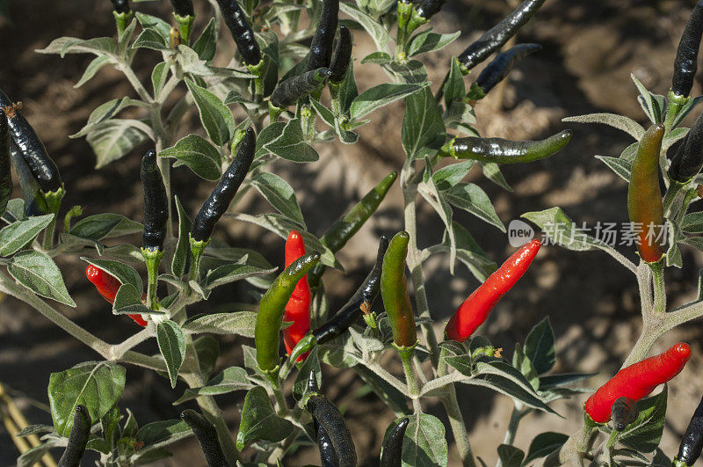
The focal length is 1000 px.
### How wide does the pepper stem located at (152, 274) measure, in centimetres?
My estimate is 0.5 centimetres.

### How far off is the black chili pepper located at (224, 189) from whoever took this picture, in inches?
It's 17.8 inches away.

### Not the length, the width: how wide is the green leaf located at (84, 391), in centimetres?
The green leaf located at (84, 391): about 2.6 centimetres.

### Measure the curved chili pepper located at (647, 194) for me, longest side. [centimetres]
around 5.9 centimetres

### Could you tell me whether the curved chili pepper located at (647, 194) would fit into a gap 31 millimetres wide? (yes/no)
Yes

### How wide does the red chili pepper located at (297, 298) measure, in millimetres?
Somewhere near 12 millimetres.

